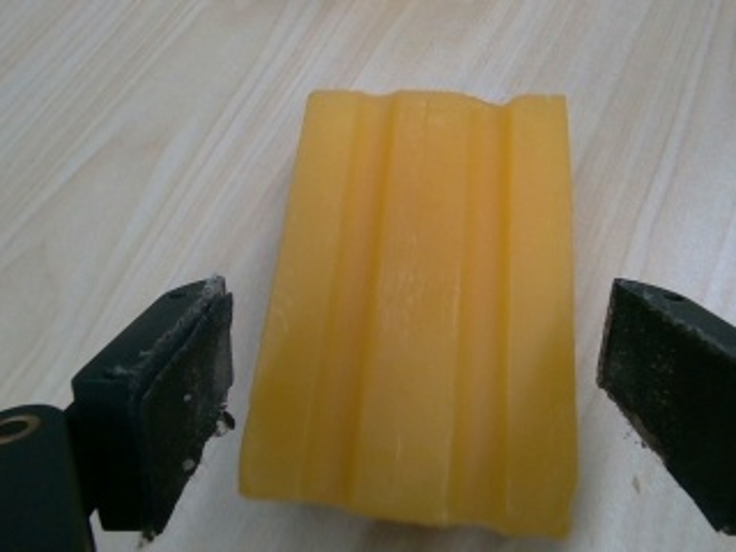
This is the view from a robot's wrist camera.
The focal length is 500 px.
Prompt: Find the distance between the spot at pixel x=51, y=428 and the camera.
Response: 6.2cm.

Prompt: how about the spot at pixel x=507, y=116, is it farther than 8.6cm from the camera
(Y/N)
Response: Y

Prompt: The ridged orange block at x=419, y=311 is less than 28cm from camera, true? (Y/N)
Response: Y

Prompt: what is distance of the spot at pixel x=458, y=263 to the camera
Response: It's roughly 11.5cm from the lens.

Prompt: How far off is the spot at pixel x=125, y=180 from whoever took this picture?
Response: Roughly 17.4cm from the viewpoint.

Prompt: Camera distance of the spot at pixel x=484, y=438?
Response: Roughly 10.3cm.

